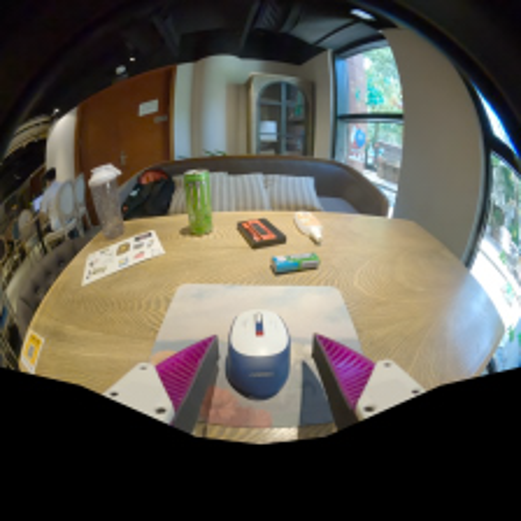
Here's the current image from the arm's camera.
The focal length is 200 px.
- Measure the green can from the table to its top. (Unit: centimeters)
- about 14.7 cm
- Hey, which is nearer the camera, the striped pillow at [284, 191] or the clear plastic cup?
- the clear plastic cup
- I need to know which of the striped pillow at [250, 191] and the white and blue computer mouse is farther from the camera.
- the striped pillow
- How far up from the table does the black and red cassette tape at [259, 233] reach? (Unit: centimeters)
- about 1.5 cm
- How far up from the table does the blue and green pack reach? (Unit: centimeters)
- about 2.3 cm
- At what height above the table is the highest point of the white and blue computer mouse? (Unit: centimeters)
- about 4.6 cm
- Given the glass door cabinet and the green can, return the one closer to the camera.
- the green can
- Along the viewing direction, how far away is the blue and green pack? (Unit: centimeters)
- about 35.6 cm
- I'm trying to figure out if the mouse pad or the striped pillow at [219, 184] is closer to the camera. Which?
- the mouse pad
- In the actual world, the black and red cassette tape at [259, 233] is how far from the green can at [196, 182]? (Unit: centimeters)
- about 18.3 cm
